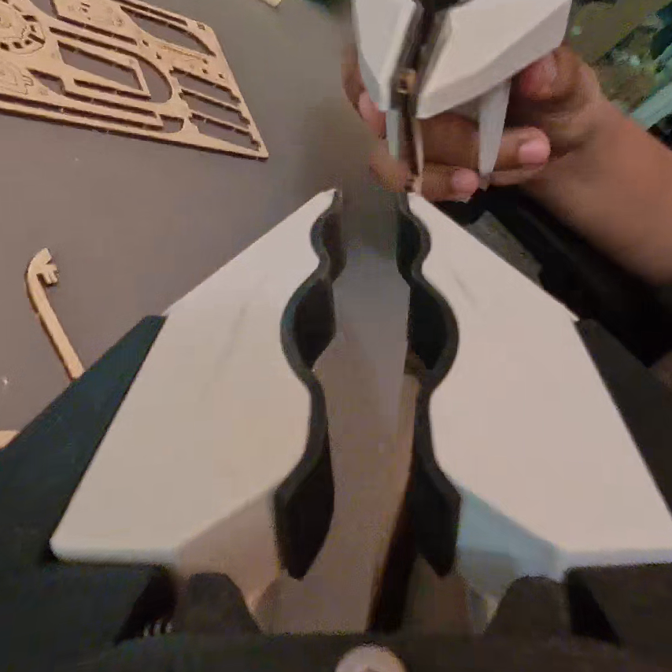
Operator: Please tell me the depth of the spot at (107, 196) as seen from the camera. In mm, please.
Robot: 231
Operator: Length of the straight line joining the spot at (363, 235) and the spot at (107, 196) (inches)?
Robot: 5.5
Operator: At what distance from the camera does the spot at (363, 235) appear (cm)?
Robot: 33.2
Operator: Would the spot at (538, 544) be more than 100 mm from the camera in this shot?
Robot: Nope
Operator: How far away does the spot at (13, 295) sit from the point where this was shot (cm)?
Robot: 19.1
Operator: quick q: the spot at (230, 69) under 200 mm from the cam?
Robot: Nope
